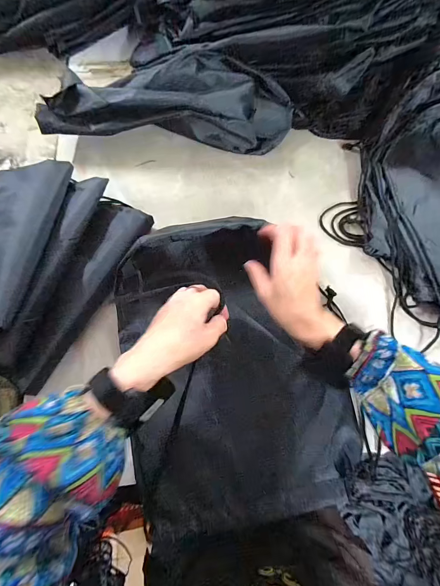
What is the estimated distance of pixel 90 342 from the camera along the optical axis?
41.0 centimetres

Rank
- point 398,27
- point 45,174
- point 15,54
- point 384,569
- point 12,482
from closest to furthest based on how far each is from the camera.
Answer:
point 12,482 < point 45,174 < point 398,27 < point 15,54 < point 384,569

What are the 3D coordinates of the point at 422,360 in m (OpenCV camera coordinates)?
(0.194, 0.065, 0.271)

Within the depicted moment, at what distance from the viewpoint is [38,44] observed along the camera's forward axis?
65.0 cm

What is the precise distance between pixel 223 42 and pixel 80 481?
65.0 centimetres

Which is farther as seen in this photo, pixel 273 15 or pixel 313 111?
pixel 313 111

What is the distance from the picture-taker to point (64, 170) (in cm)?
44.5

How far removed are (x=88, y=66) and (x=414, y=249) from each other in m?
0.750

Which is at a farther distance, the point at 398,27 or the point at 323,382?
the point at 398,27

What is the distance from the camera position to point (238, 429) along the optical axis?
0.369m

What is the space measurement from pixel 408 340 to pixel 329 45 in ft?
1.601

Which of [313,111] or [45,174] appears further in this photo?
[313,111]

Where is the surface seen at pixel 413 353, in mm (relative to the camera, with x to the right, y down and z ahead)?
(191, 60, 279)

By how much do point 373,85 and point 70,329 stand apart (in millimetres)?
660

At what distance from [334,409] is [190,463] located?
196 mm

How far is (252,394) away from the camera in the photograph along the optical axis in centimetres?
38.5

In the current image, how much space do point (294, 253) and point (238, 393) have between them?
19.9 cm

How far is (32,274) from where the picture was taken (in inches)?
14.50

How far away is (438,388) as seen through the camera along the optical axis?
25.3 cm

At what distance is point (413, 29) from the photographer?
0.491 m

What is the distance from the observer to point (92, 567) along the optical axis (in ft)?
1.919

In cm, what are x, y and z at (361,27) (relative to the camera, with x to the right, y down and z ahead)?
(22.2, -41.5, 46.2)

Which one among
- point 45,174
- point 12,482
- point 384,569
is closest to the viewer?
point 12,482
